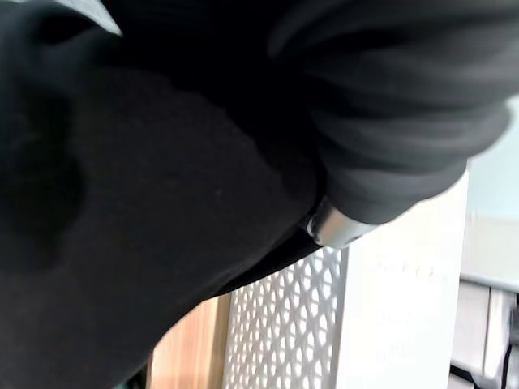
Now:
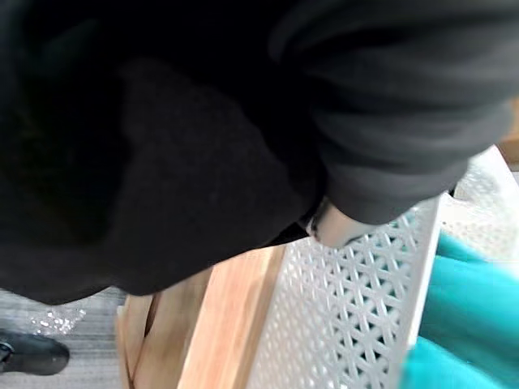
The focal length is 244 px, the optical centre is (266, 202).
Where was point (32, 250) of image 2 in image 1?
on the gripper
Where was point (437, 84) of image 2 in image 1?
on the gripper
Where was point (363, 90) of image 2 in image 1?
on the gripper
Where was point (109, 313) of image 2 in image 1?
hidden
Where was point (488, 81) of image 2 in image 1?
on the gripper
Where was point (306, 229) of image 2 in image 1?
on the gripper
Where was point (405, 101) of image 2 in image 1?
on the gripper
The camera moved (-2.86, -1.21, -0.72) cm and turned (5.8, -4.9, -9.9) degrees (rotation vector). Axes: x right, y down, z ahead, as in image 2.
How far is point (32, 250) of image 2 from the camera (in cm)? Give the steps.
In image 1: it moves with the camera, so can't triangulate
Depth ~ 7.2 cm
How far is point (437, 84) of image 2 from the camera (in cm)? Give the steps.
In image 1: it moves with the camera, so can't triangulate
Depth ~ 4.8 cm
